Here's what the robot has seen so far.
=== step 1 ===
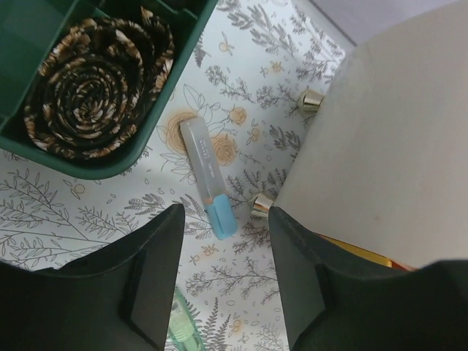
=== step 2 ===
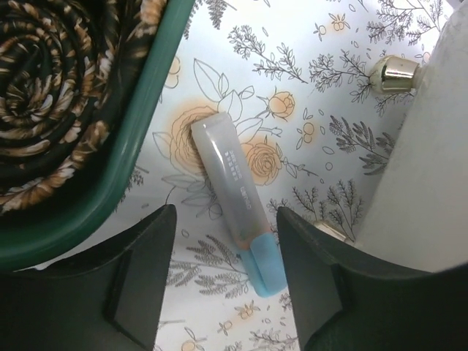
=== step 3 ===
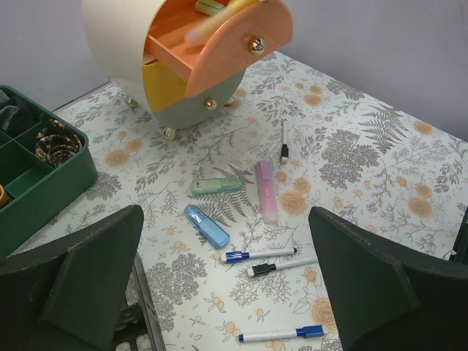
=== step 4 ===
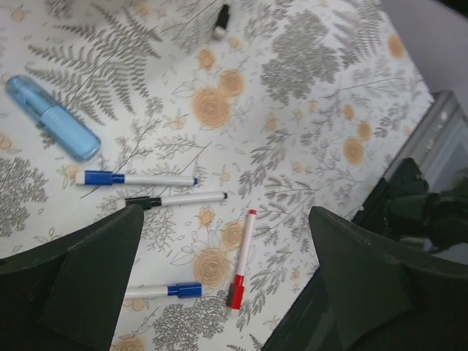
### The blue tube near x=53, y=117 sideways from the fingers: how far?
0.145 m left

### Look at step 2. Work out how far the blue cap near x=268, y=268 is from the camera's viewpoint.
0.172 m

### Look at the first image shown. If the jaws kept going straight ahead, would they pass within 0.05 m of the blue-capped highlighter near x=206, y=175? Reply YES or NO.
NO

